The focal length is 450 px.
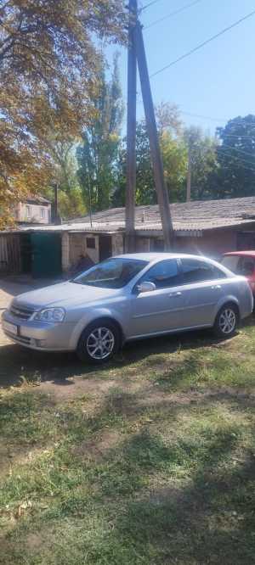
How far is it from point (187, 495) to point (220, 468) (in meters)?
0.45

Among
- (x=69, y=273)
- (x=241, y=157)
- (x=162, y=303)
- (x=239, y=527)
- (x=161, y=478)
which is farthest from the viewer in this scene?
(x=241, y=157)

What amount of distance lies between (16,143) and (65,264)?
11993 mm

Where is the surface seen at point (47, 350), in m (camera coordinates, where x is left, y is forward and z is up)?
(1.01, 5.59, -0.86)

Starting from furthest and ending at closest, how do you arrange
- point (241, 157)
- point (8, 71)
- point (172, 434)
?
point (241, 157), point (8, 71), point (172, 434)

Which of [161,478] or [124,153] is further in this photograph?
[124,153]

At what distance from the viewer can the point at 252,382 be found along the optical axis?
521 cm

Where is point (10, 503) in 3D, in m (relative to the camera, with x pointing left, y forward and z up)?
(0.76, 2.91, -1.45)

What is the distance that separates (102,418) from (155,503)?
1.41m

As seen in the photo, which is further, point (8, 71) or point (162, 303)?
point (8, 71)

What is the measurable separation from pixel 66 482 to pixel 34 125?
7319mm

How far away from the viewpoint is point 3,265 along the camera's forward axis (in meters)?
22.6

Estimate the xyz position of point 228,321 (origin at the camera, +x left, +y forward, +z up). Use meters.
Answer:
(-1.68, 7.42, -0.66)

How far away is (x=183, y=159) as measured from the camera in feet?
137

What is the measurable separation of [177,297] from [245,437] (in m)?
3.06

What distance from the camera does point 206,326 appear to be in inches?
281

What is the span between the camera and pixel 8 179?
843cm

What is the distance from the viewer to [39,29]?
26.2 feet

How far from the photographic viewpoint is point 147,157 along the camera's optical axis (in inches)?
1588

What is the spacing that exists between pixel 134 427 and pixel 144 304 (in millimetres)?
2445

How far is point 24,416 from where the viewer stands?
4.27 m

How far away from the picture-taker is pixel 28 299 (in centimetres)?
607
